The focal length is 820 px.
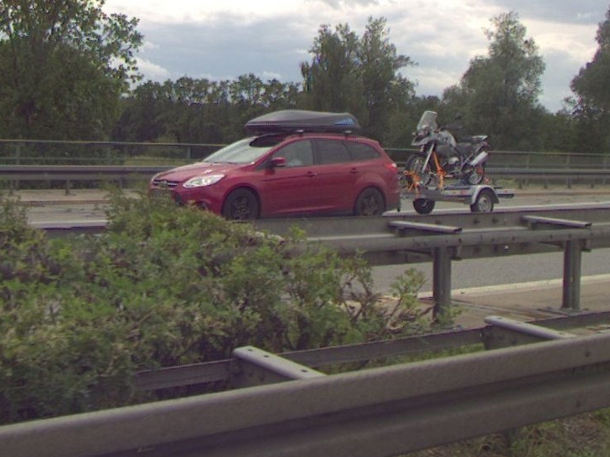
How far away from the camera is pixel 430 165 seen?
49.6 feet

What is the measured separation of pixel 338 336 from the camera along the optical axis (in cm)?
360

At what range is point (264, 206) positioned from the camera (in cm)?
1276

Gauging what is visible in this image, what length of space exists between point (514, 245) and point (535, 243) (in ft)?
0.79

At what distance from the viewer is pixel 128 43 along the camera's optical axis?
128ft

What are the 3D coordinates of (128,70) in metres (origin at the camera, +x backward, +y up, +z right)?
(-40.39, 7.60, -8.86)

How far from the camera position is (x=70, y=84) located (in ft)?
114

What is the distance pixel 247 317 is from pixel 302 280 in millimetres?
266

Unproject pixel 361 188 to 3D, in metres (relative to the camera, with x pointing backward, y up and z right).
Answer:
(-13.87, 0.64, 0.87)

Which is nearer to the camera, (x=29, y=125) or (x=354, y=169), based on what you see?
(x=354, y=169)

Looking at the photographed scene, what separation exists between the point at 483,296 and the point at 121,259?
371 cm

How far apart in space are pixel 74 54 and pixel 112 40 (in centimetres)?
213

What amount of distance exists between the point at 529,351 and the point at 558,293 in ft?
10.4

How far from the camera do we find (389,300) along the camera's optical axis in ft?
11.6

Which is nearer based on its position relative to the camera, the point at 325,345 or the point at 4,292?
the point at 4,292

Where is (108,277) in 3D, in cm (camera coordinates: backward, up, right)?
(-330, -20, -80)

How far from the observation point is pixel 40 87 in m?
32.2

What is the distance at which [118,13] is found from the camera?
3930 cm

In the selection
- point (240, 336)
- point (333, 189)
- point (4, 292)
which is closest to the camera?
point (4, 292)

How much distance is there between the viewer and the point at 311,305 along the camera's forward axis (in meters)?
3.41

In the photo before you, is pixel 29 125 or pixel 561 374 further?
pixel 29 125

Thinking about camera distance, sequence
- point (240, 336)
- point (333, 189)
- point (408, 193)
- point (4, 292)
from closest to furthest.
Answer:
point (4, 292)
point (240, 336)
point (333, 189)
point (408, 193)

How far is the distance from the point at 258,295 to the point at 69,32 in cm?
3243
